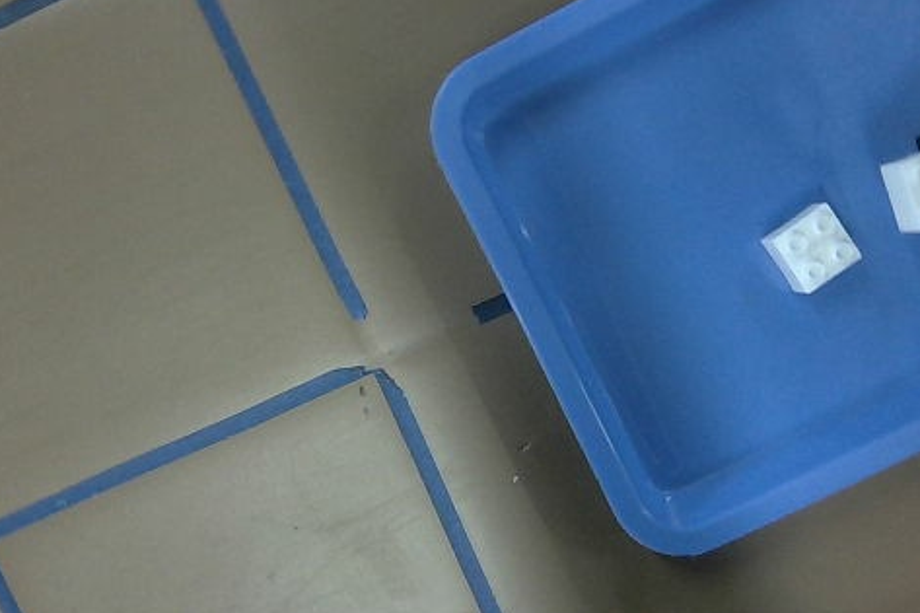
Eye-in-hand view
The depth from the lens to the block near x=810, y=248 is 45.4 cm.
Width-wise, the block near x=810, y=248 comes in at 3.6 cm.
